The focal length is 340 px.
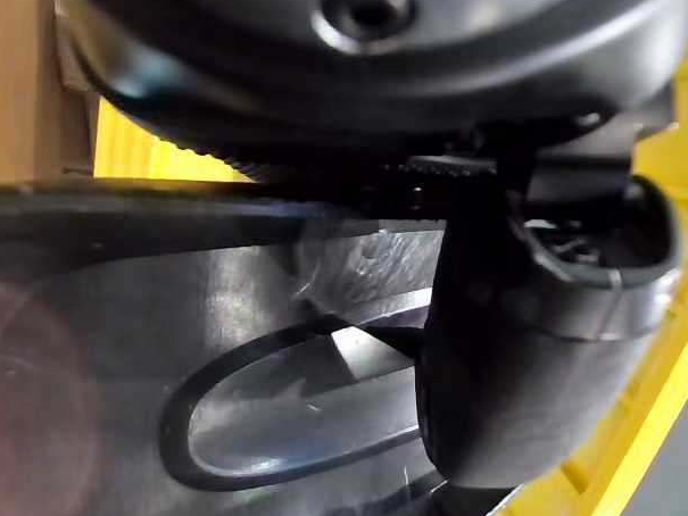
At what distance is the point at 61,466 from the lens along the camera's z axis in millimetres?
75

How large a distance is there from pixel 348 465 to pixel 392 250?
0.078 meters

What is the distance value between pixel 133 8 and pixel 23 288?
5.3cm

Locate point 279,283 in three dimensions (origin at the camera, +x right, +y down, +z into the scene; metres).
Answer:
(-0.015, 0.006, 0.082)

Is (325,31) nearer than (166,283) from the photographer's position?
Yes

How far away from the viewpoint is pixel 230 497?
0.318ft

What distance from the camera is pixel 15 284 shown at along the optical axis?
63 mm

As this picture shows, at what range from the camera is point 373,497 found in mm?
121

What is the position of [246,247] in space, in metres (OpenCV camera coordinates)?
(-0.021, -0.002, 0.074)

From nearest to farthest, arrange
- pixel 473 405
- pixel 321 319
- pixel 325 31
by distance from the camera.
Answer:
pixel 325 31 < pixel 473 405 < pixel 321 319

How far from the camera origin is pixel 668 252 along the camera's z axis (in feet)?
0.152

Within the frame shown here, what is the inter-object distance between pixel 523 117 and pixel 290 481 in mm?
114

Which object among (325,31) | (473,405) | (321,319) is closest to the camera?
(325,31)

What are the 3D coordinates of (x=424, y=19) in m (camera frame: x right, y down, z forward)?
(0.009, -0.028, 0.040)

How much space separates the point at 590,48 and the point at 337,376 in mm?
91

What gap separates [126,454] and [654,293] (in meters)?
0.110

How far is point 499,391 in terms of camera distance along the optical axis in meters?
0.058

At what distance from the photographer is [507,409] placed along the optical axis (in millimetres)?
59

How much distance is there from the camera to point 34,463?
7.2 cm

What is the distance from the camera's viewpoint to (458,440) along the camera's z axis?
6.9 centimetres

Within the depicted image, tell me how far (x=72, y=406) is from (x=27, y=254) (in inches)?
1.39

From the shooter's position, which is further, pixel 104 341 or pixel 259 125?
pixel 104 341

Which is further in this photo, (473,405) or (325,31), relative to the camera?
(473,405)
